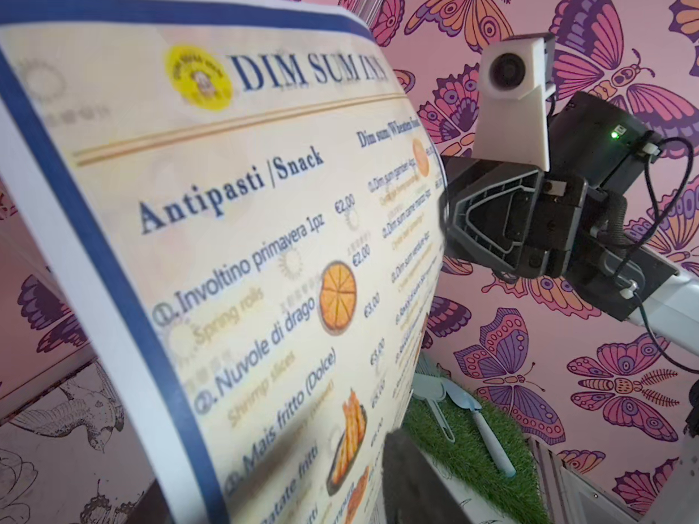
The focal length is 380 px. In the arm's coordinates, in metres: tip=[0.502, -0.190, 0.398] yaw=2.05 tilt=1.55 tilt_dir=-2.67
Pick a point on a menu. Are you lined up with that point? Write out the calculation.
Menu: pixel (211, 151)
Going straight down, the gripper lands at: (301, 449)
Gap right in the image ≈ -0.044 m
Gap up in the image ≈ 0.016 m
Image right, in the arm's axes = (cos(yaw), sin(yaw)) = (cos(2.05), sin(2.05)) = (-0.461, 0.887)
Image up, in the arm's axes = (-sin(yaw), cos(yaw)) = (-0.887, -0.461)
Move = gap right * image right + gap up * image up = -0.044 * (-0.461, 0.887) + 0.016 * (-0.887, -0.461) = (0.006, -0.046) m
Goal = tip + move = (0.502, -0.190) + (0.006, -0.046) = (0.508, -0.236) m
Length of the move = sqrt(0.006^2 + (-0.046)^2) = 0.046 m
Lined up (within 0.02 m)? 0.046 >= 0.02, so no
